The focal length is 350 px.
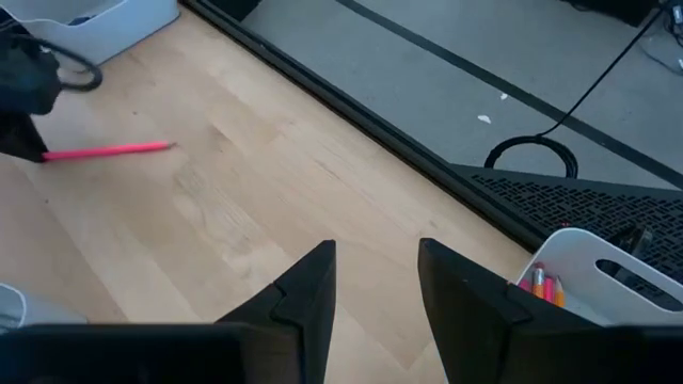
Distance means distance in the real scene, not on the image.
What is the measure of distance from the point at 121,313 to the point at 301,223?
182mm

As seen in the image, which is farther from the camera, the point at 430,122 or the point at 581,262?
the point at 430,122

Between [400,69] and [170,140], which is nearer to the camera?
[170,140]

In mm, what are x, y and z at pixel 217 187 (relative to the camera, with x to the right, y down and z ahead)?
(-136, -7, 372)

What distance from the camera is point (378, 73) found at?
164.5cm

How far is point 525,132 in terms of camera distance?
4.741 ft

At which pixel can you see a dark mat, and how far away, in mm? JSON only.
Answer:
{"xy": [598, 197], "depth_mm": 657}

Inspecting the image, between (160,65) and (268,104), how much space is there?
0.177 m

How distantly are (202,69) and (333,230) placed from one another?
0.981 ft

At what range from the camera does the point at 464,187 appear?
34.4 centimetres

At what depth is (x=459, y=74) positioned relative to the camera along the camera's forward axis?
162.6cm

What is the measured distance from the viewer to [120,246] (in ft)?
1.120

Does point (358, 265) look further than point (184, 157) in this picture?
No

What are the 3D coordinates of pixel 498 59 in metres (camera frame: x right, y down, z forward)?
(0.765, -0.656, 1.674)

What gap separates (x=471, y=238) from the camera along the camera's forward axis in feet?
1.095

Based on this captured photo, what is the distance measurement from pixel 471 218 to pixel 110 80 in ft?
1.606

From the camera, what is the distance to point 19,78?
294 millimetres

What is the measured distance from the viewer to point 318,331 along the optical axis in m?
0.073
